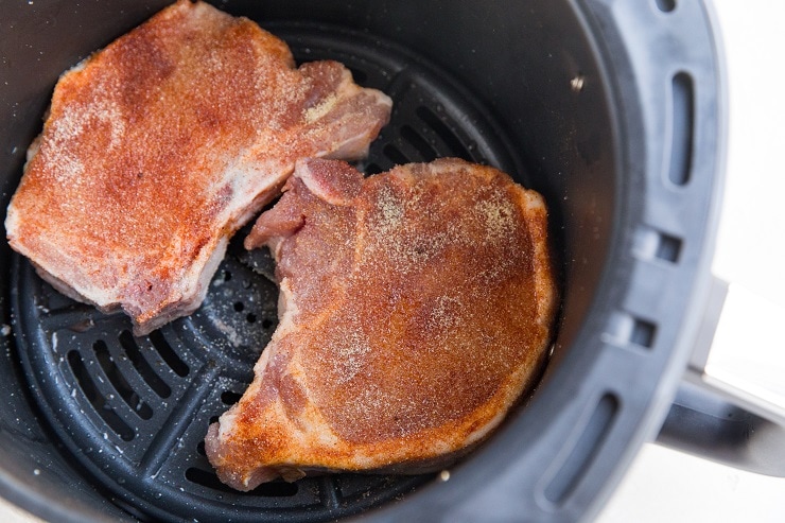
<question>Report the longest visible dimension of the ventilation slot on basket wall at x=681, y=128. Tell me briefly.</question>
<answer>Tip to tip, the ventilation slot on basket wall at x=681, y=128 measures about 4.0 cm.</answer>
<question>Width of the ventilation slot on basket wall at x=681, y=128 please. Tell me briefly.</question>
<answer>For the ventilation slot on basket wall at x=681, y=128, the width is 0.8 cm.</answer>
